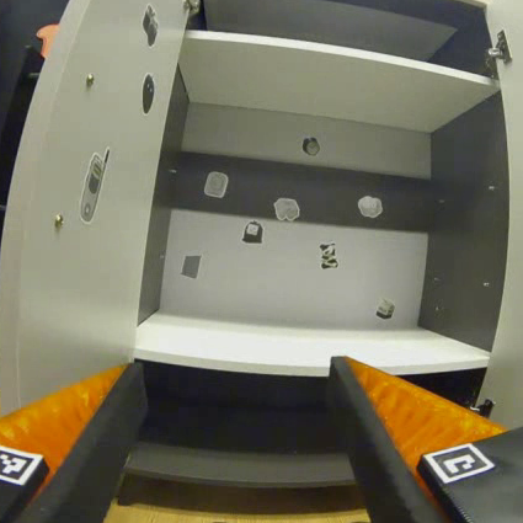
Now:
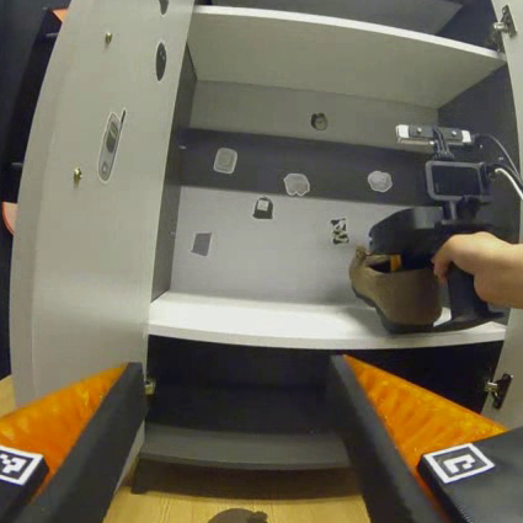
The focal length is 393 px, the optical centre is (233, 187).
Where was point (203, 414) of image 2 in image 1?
[189, 433]
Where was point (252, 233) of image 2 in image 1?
[242, 256]
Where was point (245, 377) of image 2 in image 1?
[231, 397]
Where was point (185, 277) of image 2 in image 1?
[174, 299]
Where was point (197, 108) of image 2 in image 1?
[189, 132]
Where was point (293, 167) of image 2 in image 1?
[284, 192]
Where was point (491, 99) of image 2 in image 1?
[484, 126]
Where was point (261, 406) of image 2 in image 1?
[246, 427]
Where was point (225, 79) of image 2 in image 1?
[218, 102]
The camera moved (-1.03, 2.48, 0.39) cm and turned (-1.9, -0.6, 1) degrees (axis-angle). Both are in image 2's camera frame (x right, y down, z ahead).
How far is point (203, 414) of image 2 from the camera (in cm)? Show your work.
Match in image 1: (189, 433)
Lens distortion: too large to triangulate
Depth ≈ 49.8 cm
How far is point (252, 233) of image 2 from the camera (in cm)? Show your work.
Match in image 1: (242, 256)
Lens distortion: too large to triangulate
Depth ≈ 72.2 cm
